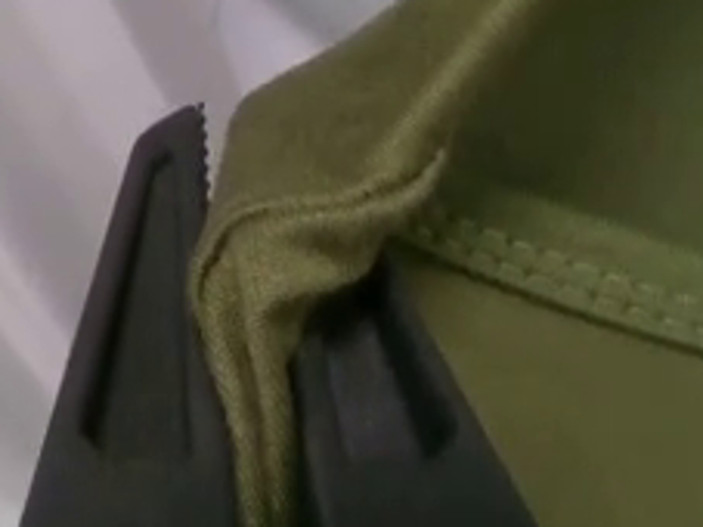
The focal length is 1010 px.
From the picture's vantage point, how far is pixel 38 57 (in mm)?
999

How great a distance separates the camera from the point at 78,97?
104.4 cm

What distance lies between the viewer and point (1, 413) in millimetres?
1197

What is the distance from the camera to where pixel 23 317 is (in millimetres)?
1136

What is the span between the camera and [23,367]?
3.913 feet

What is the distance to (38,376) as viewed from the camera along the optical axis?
1.193 m

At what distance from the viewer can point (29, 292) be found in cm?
111.2

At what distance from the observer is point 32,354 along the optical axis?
3.882 ft
